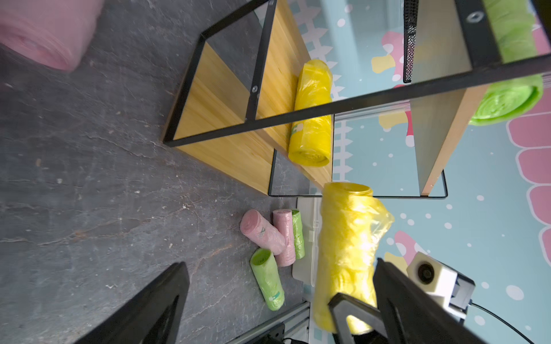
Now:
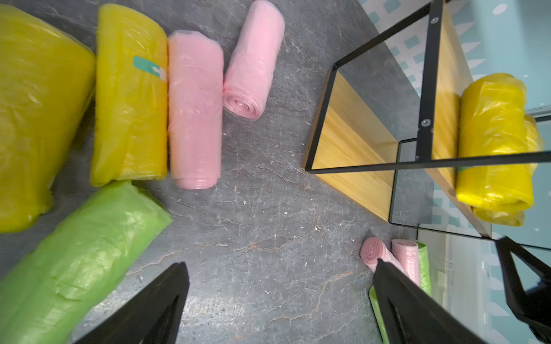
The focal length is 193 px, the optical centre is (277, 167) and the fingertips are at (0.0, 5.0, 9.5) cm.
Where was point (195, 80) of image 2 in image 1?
out of view
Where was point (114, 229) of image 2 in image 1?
out of view
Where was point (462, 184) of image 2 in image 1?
[290, 146]
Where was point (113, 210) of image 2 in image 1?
out of view
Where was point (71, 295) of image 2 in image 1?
out of view
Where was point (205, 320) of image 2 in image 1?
out of view
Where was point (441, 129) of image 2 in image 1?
[270, 98]
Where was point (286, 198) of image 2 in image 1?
[137, 175]
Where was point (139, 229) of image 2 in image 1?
out of view
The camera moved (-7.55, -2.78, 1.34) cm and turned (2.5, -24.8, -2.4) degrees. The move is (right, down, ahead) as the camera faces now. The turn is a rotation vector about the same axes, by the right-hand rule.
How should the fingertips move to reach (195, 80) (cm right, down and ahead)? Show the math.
Same point in image 1: out of view, so can't triangulate
Depth ~ 18.3 cm
Right of the camera ~ -7.9 cm
Down from the camera ~ -7.7 cm
Offset = (right, down, depth) - fingertips = (-7.9, -7.7, 18.3) - (0.0, 5.0, 9.5) = (-7.9, -12.7, 8.8) cm
Between the fingers? no
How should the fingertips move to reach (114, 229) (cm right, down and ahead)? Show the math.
Same point in image 1: out of view, so can't triangulate
Depth ~ 14.1 cm
Right of the camera ~ -12.0 cm
Down from the camera ~ 4.3 cm
Offset = (right, down, depth) - fingertips = (-12.0, 4.3, 14.1) - (0.0, 5.0, 9.5) = (-12.0, -0.7, 4.6) cm
Between the fingers? no
